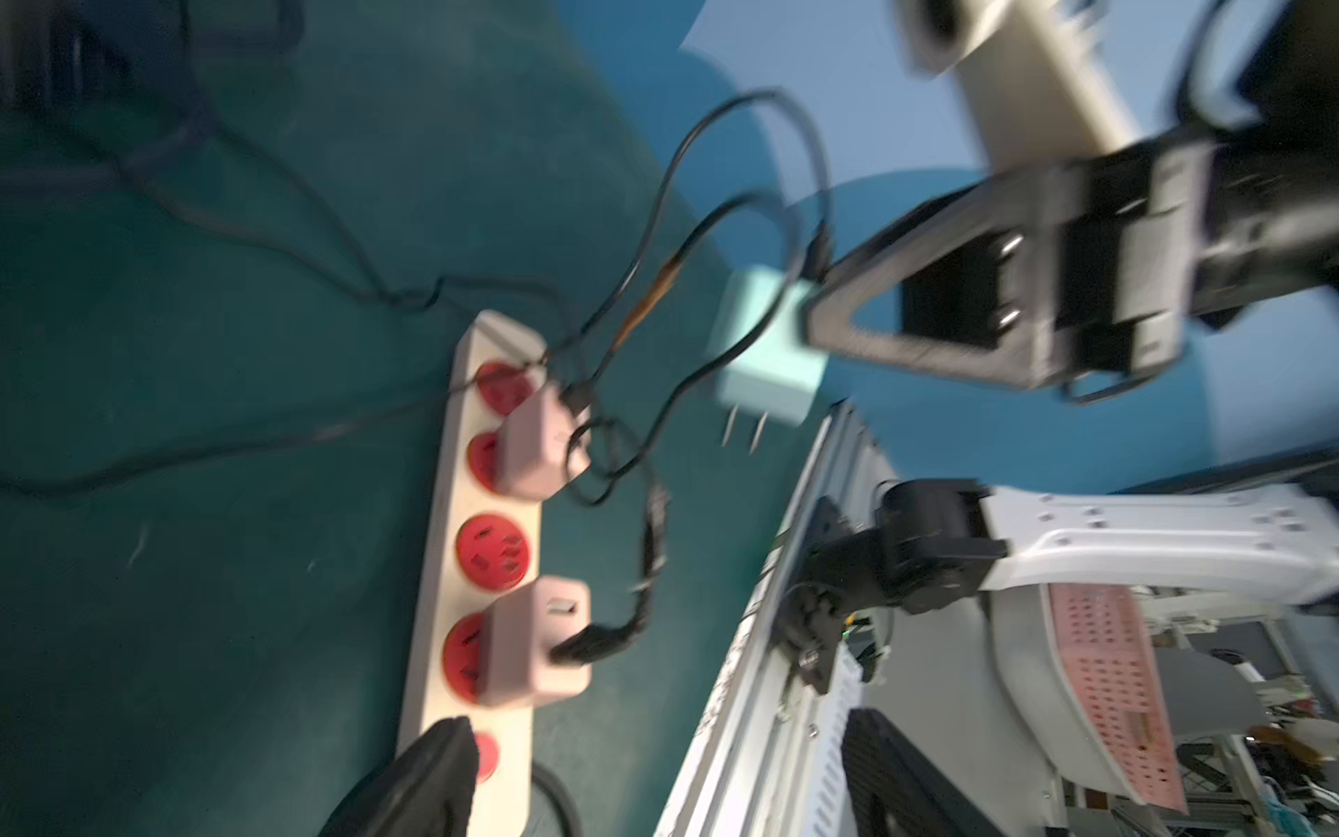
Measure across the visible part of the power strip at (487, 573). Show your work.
Physical span ≈ 5.0 cm
Edges: (423, 571), (536, 576)
Apparent span = √((536 - 423)² + (576 - 571)²) = 113 px
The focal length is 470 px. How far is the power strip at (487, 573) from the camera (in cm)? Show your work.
Depth = focal length · physical span / apparent span = 470 · 5.0 / 113 = 20.8 cm
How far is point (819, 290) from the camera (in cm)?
17.1
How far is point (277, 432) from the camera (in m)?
0.206
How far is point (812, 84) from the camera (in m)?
0.487
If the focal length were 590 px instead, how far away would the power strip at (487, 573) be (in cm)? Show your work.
Depth = focal length · physical span / apparent span = 590 · 5.0 / 113 = 26.1 cm
